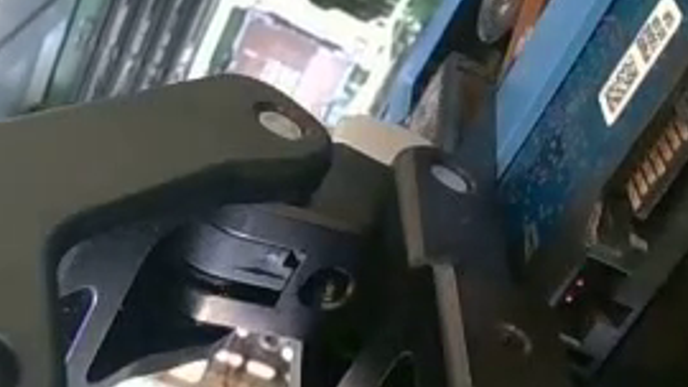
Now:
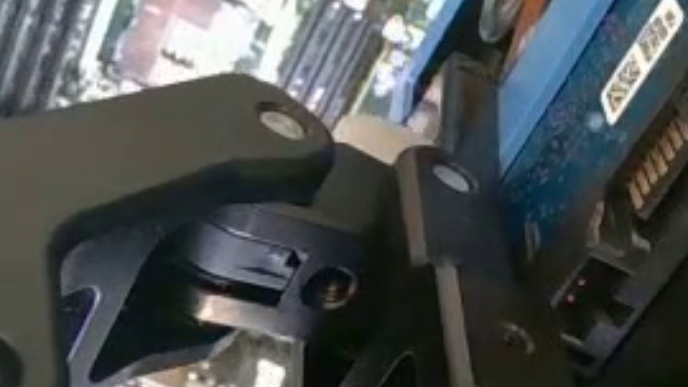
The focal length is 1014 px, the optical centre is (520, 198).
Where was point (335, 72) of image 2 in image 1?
hidden
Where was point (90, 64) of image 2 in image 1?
hidden
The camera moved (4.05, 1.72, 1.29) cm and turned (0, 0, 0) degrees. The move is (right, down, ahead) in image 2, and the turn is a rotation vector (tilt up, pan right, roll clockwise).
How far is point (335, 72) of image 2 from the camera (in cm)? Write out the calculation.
In image 1: hidden, so can't triangulate
Estimated depth ~ 45.6 cm
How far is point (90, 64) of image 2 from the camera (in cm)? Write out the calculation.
In image 1: hidden, so can't triangulate
Estimated depth ~ 45.5 cm
